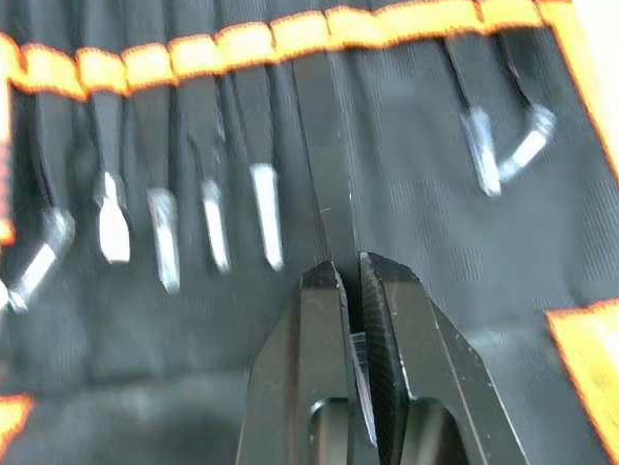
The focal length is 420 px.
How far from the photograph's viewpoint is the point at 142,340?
0.11m

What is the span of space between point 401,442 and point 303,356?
0.02 m

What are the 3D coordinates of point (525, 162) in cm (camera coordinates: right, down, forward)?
(6.0, -1.9, 11.4)

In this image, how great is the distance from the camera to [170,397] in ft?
0.35

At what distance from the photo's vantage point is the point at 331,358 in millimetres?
63

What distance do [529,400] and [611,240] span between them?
1.91 inches

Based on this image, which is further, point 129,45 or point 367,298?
point 129,45

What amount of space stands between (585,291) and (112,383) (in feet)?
0.42

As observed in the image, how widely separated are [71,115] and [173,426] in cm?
9.0

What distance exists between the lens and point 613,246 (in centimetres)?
11.0

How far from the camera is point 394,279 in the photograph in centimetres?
7.9

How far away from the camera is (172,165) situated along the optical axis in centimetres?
11.6

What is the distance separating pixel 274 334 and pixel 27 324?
0.251 ft

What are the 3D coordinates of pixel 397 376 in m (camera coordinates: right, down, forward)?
(0.013, 0.021, 0.062)

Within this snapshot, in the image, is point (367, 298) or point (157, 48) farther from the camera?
point (157, 48)

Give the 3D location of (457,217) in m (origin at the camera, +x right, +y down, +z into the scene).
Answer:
(0.039, -0.004, 0.110)

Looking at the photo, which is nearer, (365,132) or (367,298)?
(367,298)

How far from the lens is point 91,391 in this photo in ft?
0.35

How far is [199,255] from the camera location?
111 mm

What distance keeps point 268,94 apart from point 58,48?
0.211 feet

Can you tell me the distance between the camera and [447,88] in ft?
0.40
